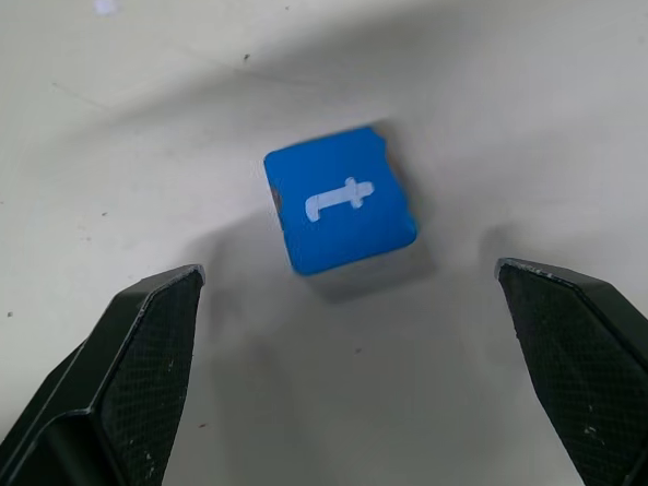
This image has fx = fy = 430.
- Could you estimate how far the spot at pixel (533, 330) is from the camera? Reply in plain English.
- Around 8.9 cm.
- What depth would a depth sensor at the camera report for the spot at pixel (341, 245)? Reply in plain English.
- It's roughly 10.2 cm from the lens.
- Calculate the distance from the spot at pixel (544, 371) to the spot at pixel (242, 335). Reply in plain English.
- Close to 7.0 cm.
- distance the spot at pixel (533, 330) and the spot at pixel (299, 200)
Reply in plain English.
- Straight line: 5.9 cm.
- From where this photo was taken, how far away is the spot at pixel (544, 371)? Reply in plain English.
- Close to 8.5 cm.
